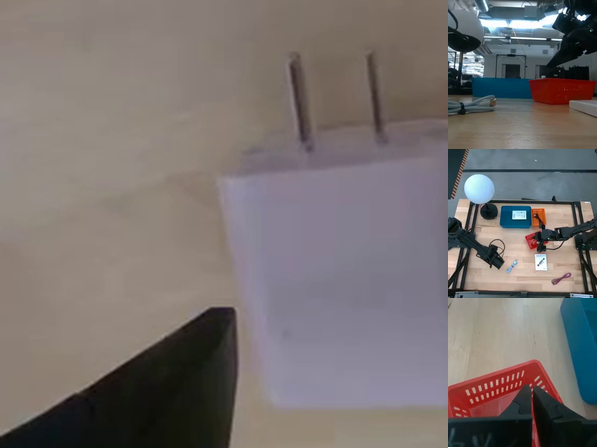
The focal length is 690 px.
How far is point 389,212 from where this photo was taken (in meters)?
0.103

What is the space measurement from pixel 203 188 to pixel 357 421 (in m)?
0.059

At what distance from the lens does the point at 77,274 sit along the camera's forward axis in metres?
0.149

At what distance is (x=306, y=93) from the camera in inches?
4.91

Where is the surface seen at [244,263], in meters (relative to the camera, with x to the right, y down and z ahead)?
(0.004, 0.006, 0.110)

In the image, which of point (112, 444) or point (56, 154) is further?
point (56, 154)

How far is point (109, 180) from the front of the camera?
0.460 ft

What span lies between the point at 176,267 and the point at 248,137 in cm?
3.2

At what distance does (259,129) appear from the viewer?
0.129 m

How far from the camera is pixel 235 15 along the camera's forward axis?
0.124 m

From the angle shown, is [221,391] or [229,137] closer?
[221,391]

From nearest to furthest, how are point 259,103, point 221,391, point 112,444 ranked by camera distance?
point 112,444 < point 221,391 < point 259,103

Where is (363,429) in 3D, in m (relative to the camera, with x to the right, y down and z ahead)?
(0.030, 0.044, 0.146)

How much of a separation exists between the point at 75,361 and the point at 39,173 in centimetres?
4.3

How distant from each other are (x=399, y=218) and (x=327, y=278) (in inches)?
0.58

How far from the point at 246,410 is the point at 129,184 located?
0.055m

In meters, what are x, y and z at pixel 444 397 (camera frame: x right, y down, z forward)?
(0.036, 0.029, 0.110)

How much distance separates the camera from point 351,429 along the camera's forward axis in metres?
0.146

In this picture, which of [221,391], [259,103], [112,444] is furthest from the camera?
[259,103]

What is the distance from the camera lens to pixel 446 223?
0.338ft

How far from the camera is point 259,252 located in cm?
10.8

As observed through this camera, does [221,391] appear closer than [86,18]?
Yes
